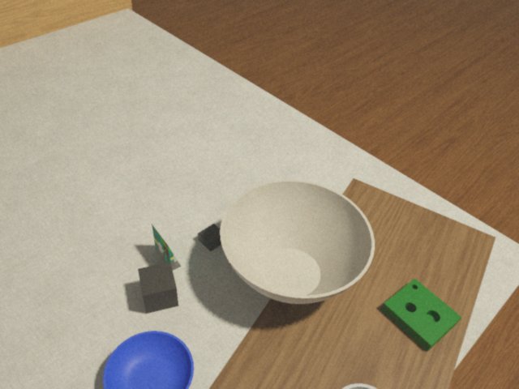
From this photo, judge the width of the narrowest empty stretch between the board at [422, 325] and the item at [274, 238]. 6.2 cm
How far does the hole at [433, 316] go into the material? 1.1 cm
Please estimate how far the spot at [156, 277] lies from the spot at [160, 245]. 6.6 cm
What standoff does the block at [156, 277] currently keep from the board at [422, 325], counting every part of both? 27.8 cm
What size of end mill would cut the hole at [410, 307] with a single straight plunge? 1.6 cm
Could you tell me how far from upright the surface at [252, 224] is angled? 33 degrees
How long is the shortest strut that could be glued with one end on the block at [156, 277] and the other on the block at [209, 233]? 7.2 cm
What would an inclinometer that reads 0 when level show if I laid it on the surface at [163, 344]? 50 degrees
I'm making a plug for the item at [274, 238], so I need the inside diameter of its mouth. 19.7 cm
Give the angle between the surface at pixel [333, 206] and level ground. 65 degrees
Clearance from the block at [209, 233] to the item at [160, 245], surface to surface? 4.5 cm
